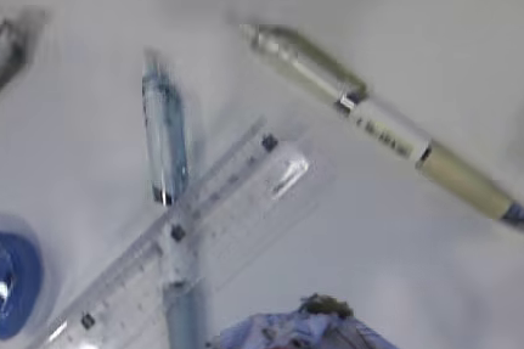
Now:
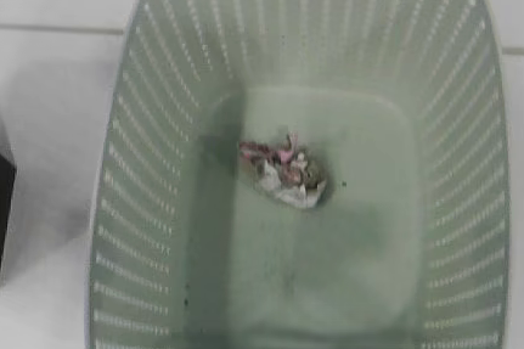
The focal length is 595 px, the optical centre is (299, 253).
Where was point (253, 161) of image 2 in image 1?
out of view
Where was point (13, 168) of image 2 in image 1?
out of view
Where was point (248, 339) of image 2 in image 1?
out of view
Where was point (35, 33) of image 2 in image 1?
out of view
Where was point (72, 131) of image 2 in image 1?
out of view
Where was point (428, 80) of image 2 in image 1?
out of view
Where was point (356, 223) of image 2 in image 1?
out of view
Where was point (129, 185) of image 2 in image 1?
out of view
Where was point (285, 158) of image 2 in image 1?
out of view
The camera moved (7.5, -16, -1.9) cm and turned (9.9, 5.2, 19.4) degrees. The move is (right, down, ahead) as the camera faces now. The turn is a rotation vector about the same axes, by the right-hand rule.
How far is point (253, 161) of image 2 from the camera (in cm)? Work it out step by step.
Same point in image 1: out of view, so can't triangulate
Depth by eye ≈ 29.4 cm
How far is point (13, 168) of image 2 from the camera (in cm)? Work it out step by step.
Same point in image 1: out of view, so can't triangulate
Depth by eye ≈ 32.2 cm
